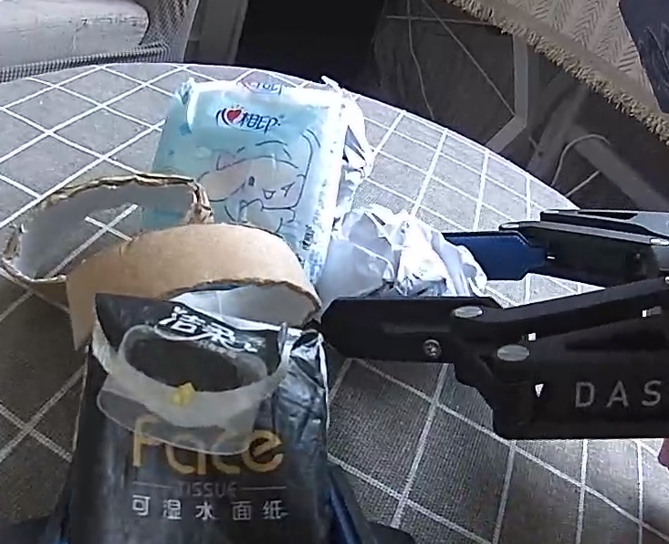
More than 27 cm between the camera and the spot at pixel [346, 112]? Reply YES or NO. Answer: NO
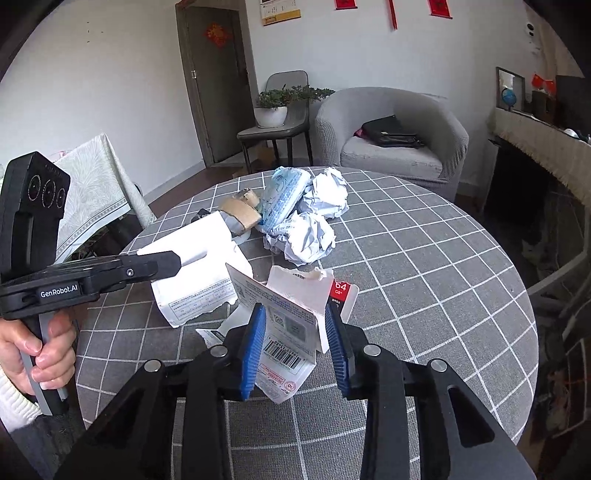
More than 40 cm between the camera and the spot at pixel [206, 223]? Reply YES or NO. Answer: NO
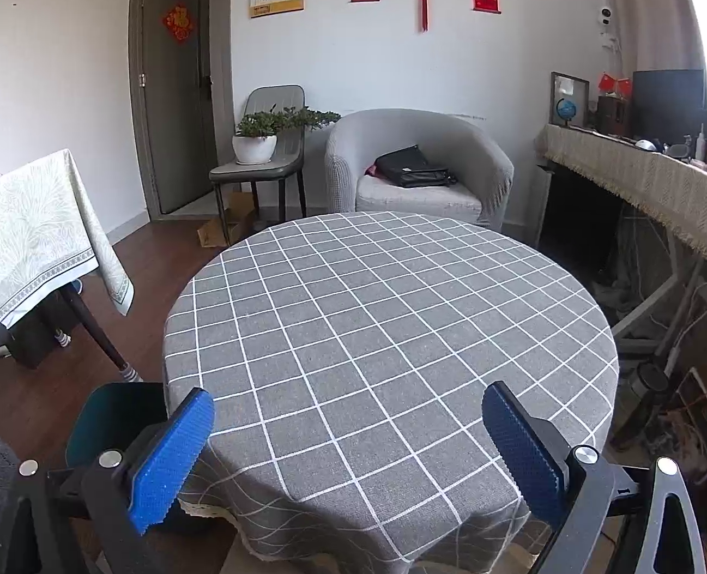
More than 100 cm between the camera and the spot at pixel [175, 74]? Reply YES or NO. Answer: YES
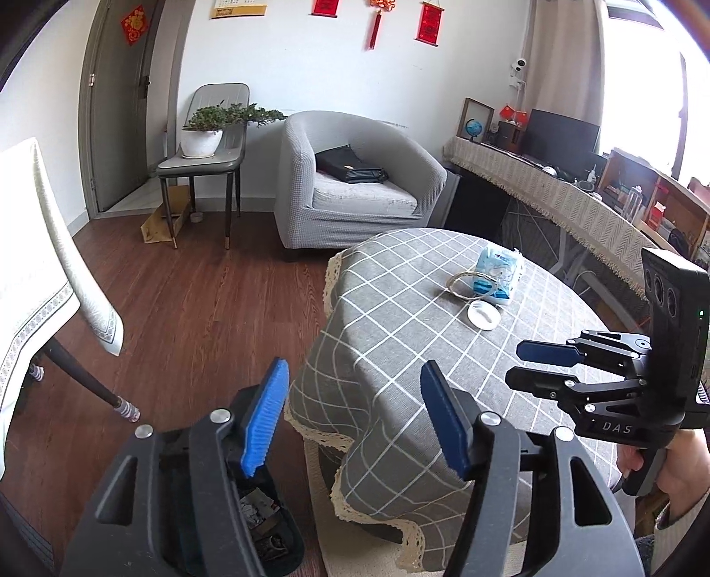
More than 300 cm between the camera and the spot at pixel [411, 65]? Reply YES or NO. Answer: NO
